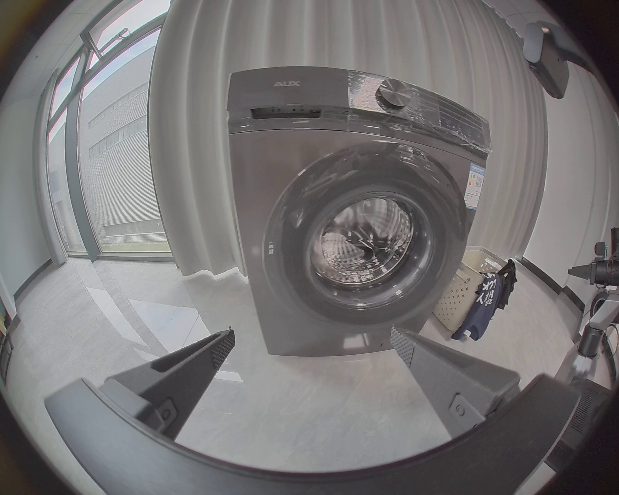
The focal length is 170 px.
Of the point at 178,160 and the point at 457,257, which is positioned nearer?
the point at 457,257

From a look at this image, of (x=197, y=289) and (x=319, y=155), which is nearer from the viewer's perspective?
(x=319, y=155)

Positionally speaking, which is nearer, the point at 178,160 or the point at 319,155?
the point at 319,155

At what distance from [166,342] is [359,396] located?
84.4 centimetres

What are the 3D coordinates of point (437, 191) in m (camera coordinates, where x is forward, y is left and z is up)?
(0.303, -0.280, 0.122)

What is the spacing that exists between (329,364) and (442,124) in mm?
795

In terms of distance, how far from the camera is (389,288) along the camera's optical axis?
0.449 metres

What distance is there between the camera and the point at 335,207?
32.0 cm

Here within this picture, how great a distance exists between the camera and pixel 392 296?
42.5 cm

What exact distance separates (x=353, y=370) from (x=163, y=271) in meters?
1.414

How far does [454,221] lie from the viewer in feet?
1.044

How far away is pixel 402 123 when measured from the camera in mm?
238

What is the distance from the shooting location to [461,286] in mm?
573

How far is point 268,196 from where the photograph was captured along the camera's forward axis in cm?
31.0

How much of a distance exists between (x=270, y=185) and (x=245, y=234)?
0.389 ft

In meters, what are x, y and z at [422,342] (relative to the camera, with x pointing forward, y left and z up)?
(0.068, -0.057, -0.048)

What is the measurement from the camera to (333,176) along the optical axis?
27.2 centimetres

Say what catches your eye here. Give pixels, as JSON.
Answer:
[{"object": "washing machine", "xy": [361, 213]}]
